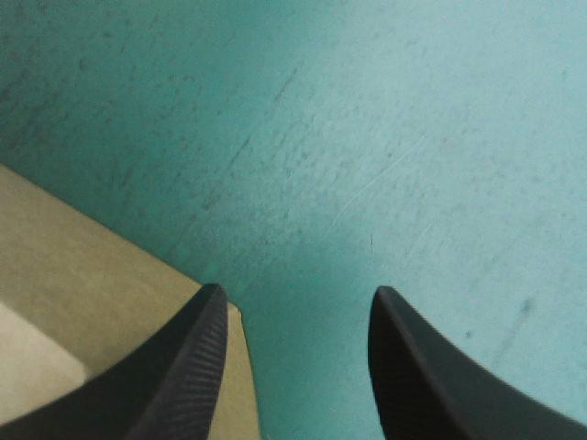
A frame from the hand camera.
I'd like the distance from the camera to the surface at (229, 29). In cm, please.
28.7 centimeters
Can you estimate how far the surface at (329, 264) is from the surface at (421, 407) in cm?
19.0 centimeters
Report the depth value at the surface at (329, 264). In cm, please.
26.9 centimeters
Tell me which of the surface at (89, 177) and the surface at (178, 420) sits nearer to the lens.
The surface at (178, 420)
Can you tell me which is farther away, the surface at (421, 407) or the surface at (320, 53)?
The surface at (320, 53)
